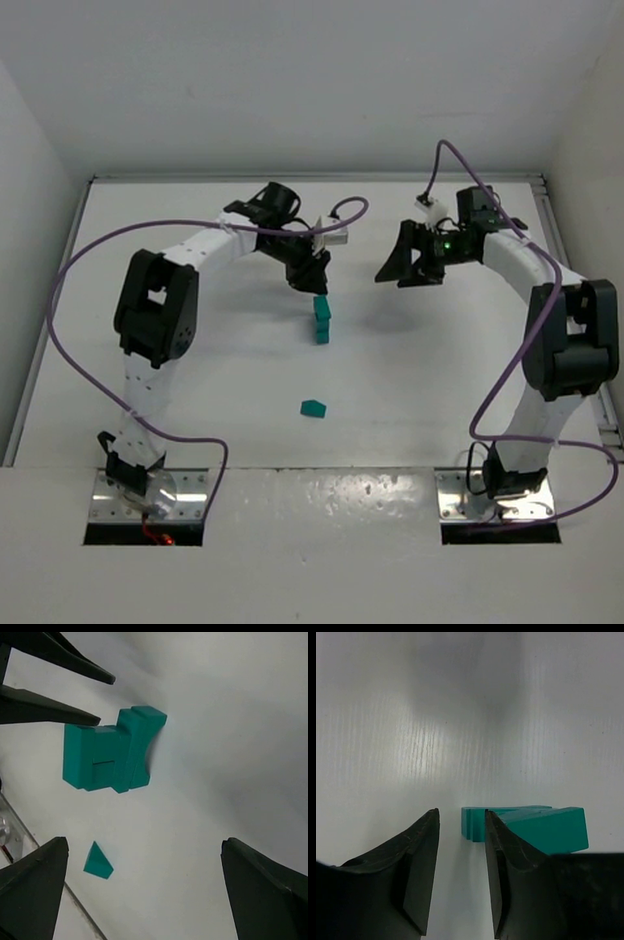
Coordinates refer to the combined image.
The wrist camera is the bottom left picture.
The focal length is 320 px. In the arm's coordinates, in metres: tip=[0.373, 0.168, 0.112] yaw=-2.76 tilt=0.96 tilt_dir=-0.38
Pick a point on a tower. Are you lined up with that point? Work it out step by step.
Tower: at (108, 753)
Going straight down, the gripper lands at: (267, 796)
Offset right in the image ≈ -0.114 m
Offset up in the image ≈ 0.028 m
Image right, in the arm's axes = (cos(yaw), sin(yaw)) = (cos(-2.76), sin(-2.76)) = (-0.928, -0.372)
Image up, in the arm's axes = (-sin(yaw), cos(yaw)) = (0.372, -0.928)
Move = offset right · image right + offset up · image up = -0.114 · (-0.928, -0.372) + 0.028 · (0.372, -0.928) = (0.116, 0.016) m
Goal = tip + move = (0.373, 0.168) + (0.116, 0.016) = (0.489, 0.184) m
Distance to move = √(0.116² + 0.016²) = 0.117 m
Lined up (within 0.02 m)? 0.117 ≥ 0.02, so no
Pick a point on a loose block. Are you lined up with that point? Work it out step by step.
Loose block: at (98, 862)
Going straight down, the gripper lands at: (267, 796)
Offset right in the image ≈ -0.205 m
Offset up in the image ≈ -0.119 m
Image right, in the arm's axes = (cos(yaw), sin(yaw)) = (cos(-2.76), sin(-2.76)) = (-0.928, -0.372)
Image up, in the arm's axes = (-sin(yaw), cos(yaw)) = (0.372, -0.928)
Move = offset right · image right + offset up · image up = -0.205 · (-0.928, -0.372) + (-0.119) · (0.372, -0.928) = (0.146, 0.187) m
Goal = tip + move = (0.373, 0.168) + (0.146, 0.187) = (0.519, 0.355) m
Distance to move = √(0.146² + 0.187²) = 0.237 m
Lined up (within 0.02 m)? 0.237 ≥ 0.02, so no
